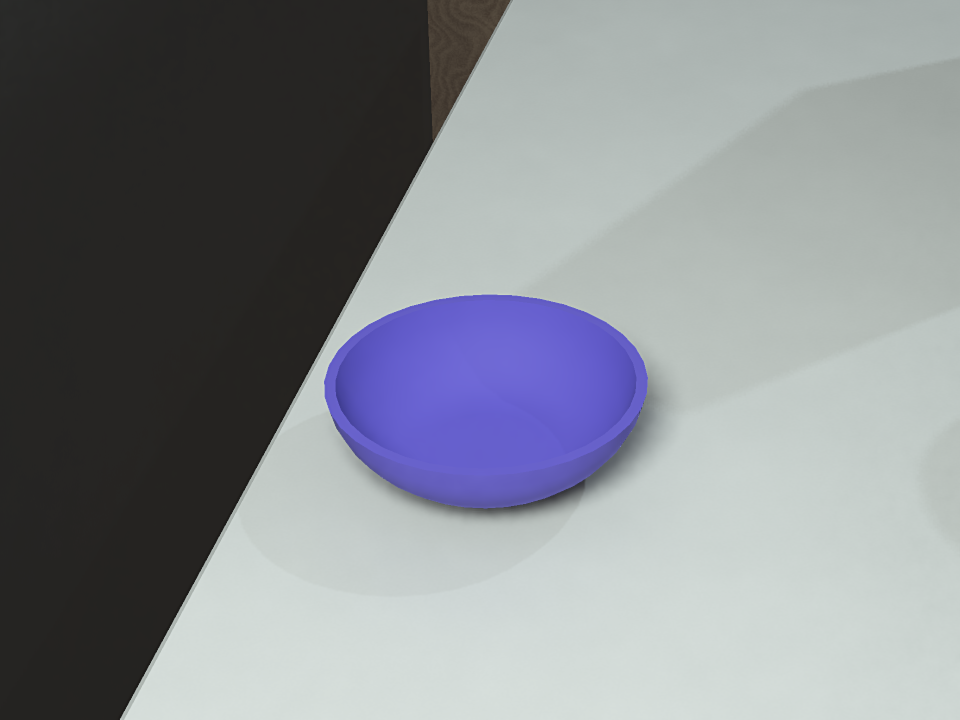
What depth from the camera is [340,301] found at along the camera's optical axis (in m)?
1.129

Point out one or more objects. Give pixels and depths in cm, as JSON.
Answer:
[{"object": "bowl", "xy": [486, 398], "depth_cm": 58.5}]

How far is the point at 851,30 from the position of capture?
2.605ft

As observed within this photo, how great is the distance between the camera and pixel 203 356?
0.922m

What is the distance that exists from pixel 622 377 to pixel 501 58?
0.812ft

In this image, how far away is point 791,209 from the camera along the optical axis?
0.680 m

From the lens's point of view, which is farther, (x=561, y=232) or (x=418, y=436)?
(x=561, y=232)

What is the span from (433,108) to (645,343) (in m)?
1.484

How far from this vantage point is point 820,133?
72.4cm

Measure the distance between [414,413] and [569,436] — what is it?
44mm

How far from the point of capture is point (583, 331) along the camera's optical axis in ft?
1.900

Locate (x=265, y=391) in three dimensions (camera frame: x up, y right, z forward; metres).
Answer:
(-0.015, -0.104, 1.016)

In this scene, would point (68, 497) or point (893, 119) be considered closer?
point (893, 119)

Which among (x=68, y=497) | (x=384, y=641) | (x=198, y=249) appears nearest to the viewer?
(x=384, y=641)

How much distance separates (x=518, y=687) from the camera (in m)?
0.492

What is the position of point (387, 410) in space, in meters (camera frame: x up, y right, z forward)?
(-0.014, -0.025, 0.574)

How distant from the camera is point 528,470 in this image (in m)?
0.520

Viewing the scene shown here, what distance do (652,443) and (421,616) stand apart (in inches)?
3.71
